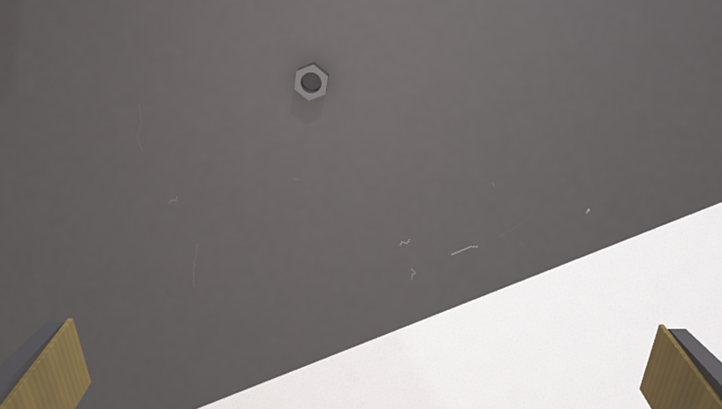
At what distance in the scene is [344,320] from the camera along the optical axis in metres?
0.346

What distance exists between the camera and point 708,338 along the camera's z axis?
4.209ft

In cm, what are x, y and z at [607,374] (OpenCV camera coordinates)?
(59.8, 41.4, 132.8)

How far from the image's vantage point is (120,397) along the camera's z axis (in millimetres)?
373

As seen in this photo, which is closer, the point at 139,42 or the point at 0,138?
the point at 139,42

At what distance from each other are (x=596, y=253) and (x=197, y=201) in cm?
107.2

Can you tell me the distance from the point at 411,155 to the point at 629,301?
1133 mm

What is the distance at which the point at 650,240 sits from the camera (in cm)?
117.6

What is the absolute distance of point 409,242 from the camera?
0.323 metres

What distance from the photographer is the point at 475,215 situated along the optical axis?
1.036 ft

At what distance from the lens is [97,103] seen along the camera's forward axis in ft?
0.948

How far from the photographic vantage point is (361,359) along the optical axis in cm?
131.0

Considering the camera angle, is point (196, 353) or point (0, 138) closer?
point (0, 138)

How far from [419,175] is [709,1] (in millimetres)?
165

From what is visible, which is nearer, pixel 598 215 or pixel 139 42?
pixel 139 42

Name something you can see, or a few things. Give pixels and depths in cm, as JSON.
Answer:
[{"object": "nut", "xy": [306, 90], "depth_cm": 28.0}]

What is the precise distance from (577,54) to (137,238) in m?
0.265

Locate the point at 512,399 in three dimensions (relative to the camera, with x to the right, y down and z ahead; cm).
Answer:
(37.6, 48.7, 136.1)
